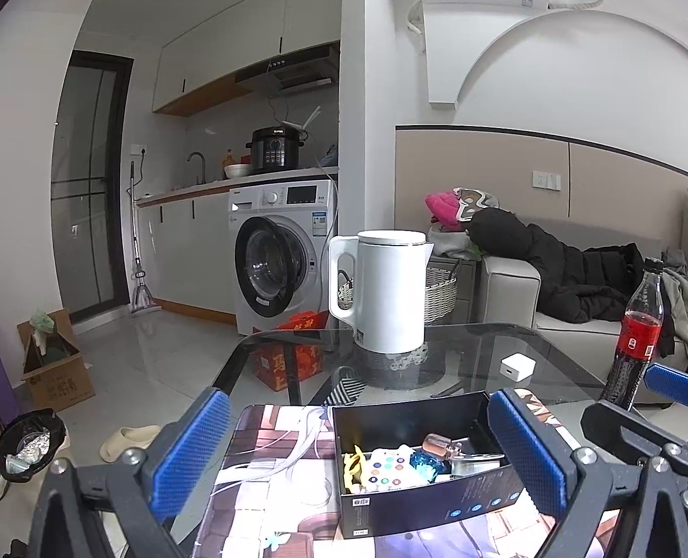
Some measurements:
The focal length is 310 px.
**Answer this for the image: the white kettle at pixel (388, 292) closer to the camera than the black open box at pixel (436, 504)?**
Nope

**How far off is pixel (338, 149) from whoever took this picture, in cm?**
Approx. 130.0 centimeters

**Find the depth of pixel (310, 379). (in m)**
Approx. 0.492 meters

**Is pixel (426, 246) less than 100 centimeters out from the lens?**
Yep

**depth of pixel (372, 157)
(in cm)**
Approx. 135.1 centimeters

